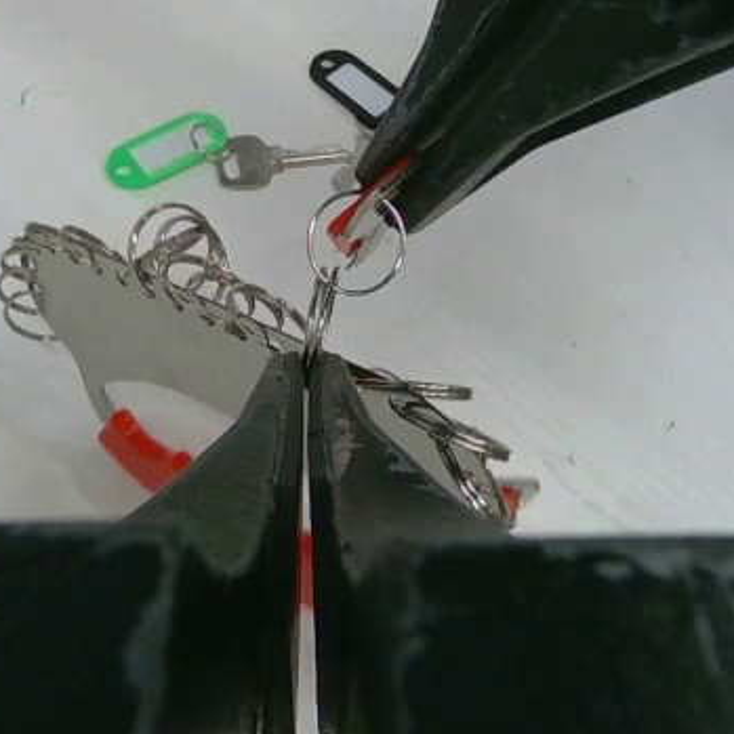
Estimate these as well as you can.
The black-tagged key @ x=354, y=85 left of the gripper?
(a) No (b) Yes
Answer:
a
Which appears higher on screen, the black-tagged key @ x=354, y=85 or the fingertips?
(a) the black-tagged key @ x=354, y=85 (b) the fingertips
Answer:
a
